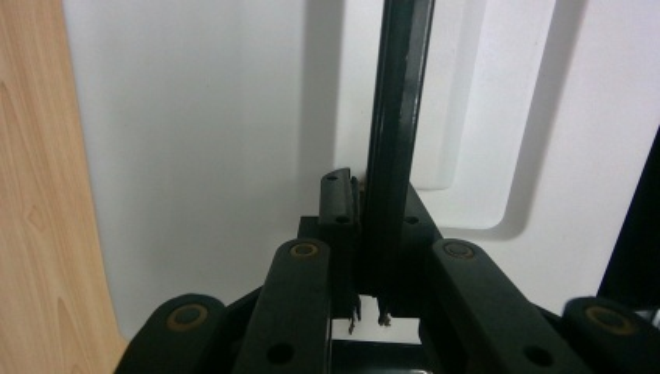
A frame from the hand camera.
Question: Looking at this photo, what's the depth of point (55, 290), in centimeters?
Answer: Approx. 29.1 cm.

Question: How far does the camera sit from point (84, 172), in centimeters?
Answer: Approx. 25.8 cm.

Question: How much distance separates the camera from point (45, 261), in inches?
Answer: Approx. 11.1 in.

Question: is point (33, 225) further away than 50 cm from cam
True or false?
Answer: False.

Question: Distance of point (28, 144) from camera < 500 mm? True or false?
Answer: True.

